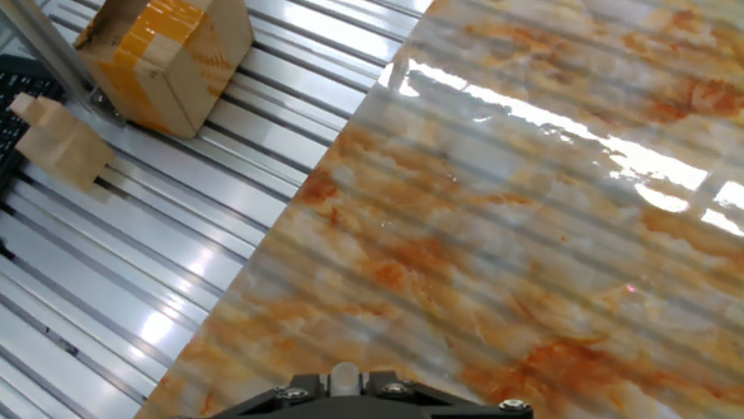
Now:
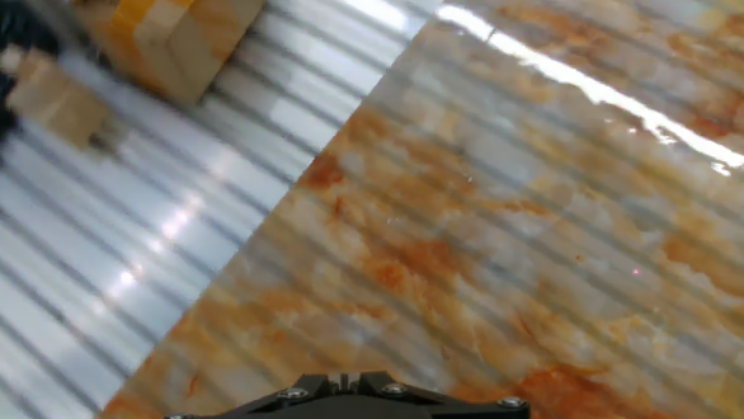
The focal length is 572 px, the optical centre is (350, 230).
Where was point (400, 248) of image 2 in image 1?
[396, 248]
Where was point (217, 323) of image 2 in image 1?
[228, 336]
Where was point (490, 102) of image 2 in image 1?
[465, 109]
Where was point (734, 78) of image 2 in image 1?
[686, 65]
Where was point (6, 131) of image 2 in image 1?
[15, 179]
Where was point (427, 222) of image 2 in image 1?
[418, 222]
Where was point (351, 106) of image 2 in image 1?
[338, 125]
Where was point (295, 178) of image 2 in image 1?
[291, 195]
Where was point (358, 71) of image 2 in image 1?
[342, 95]
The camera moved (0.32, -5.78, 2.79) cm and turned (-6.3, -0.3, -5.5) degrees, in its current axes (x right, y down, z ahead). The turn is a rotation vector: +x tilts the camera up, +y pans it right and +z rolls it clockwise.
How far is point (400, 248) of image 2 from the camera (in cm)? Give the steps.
In image 1: (396, 248)
Lens distortion: small
With the camera's turn undone = (396, 248) rotated by (6.3, 0.3, 5.5) degrees = (400, 190)
Shift in y = 190 - 248 = -58 px
Pixels from centre = 190 - 230 = -40 px
Depth = (focal length * move down - pixels from centre * move ahead) / shift = (572 * (-5.78) - (-40) * 2.79) / (-58) = (-3306.16 - (-111.6)) / (-58) = -3194.56 / (-58) = 55.1 cm
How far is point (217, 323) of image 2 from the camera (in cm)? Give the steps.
In image 1: (228, 336)
Lens distortion: small
With the camera's turn undone = (228, 336) rotated by (6.3, 0.3, 5.5) degrees = (226, 260)
Shift in y = 260 - 323 = -63 px
Pixels from centre = 260 - 230 = 30 px
Depth = (focal length * move down - pixels from centre * move ahead) / shift = (572 * (-5.78) - 30 * 2.79) / (-63) = (-3306.16 - 83.7) / (-63) = -3389.86 / (-63) = 53.8 cm
